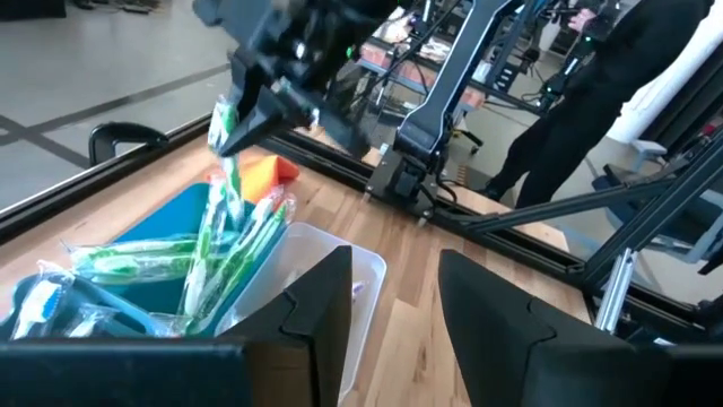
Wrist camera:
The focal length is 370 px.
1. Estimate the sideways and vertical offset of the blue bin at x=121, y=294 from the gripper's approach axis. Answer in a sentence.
Aligning the claw with the blue bin at x=121, y=294 in gripper coordinates takes 21.9cm left and 12.2cm down.
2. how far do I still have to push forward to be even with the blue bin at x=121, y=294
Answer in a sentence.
Depth-wise, along the approach, the blue bin at x=121, y=294 lies in front of the fingers by 17.0cm.
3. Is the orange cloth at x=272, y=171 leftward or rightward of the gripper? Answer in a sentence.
To grasp the orange cloth at x=272, y=171, the jaws have to slide left.
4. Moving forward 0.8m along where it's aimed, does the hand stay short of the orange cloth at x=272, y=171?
No
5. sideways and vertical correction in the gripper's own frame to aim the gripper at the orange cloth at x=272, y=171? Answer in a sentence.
To line the gripper up with the orange cloth at x=272, y=171 in its own frame, it should move 13.9cm left and 7.3cm down.
